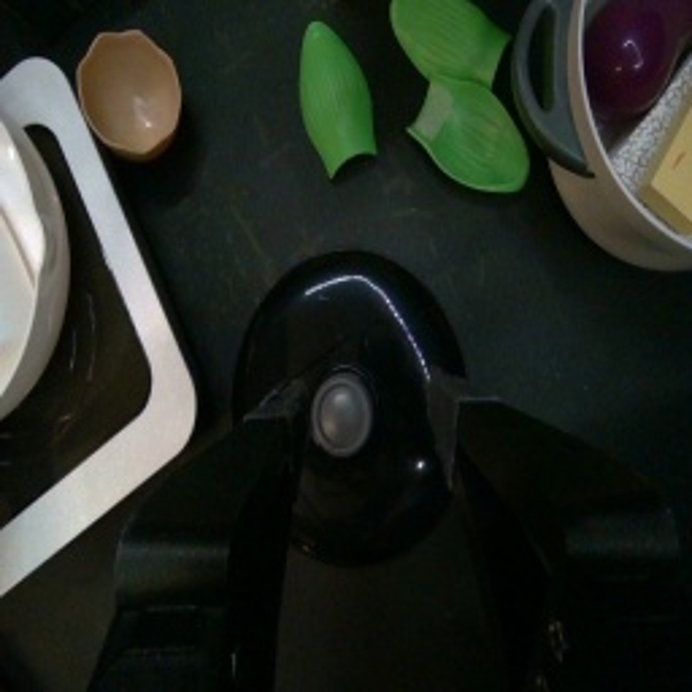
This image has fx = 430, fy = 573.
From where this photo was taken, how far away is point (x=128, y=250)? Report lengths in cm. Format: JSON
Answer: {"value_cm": 18.4}
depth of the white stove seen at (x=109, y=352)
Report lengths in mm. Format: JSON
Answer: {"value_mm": 186}
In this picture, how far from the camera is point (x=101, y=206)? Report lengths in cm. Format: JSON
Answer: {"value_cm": 18.6}
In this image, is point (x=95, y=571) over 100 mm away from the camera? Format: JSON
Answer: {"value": true}
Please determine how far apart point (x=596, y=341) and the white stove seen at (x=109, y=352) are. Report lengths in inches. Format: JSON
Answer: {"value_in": 8.4}
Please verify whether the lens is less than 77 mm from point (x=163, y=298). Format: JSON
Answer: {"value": false}
